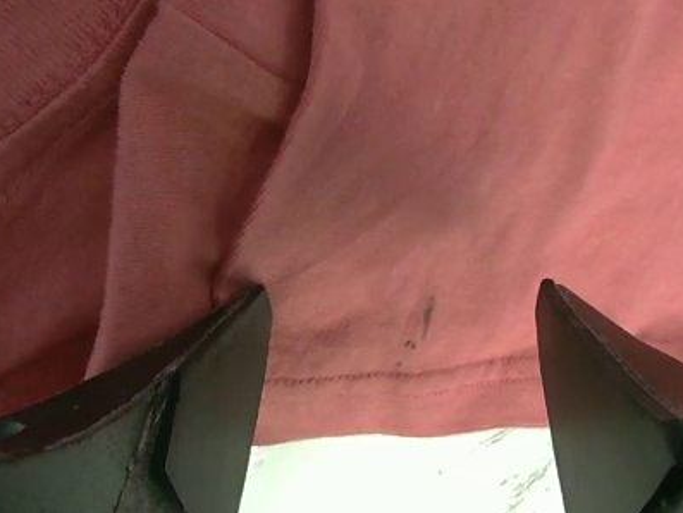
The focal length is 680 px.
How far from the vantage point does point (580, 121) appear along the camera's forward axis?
0.154 m

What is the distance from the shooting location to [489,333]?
182 mm

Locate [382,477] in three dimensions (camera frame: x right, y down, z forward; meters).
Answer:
(0.013, 0.069, 0.213)

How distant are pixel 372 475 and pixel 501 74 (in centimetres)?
12.9

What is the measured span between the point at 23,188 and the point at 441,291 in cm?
9.4

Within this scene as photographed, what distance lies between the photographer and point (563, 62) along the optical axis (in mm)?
146

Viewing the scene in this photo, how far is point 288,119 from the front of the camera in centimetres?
12.9

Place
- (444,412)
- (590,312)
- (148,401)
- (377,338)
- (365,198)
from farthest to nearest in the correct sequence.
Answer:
(444,412) → (377,338) → (365,198) → (590,312) → (148,401)

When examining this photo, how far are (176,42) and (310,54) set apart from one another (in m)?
0.024

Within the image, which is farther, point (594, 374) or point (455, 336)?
point (455, 336)

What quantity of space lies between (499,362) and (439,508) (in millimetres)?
74

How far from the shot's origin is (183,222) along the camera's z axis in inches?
5.02

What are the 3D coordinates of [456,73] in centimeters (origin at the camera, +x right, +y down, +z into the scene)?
(2.4, -3.8, 13.8)

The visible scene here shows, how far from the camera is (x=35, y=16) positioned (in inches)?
4.17

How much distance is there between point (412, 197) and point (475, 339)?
5.3cm

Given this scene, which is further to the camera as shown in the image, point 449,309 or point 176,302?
point 449,309

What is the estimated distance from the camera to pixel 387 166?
0.465ft

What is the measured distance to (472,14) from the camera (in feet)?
0.435

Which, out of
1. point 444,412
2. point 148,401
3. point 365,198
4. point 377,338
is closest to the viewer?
point 148,401

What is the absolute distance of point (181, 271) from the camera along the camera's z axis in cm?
13.1

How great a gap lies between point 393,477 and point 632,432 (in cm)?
13.9

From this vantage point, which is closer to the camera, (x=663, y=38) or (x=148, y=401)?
(x=148, y=401)

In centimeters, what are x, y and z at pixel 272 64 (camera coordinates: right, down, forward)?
(-1.2, -3.5, 12.2)
